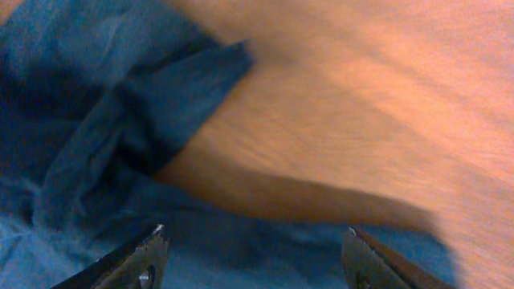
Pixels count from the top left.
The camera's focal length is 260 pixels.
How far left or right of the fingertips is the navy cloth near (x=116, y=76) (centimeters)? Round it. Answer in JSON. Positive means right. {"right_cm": -14}
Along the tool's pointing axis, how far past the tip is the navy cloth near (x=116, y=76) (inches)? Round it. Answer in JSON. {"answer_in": 7}
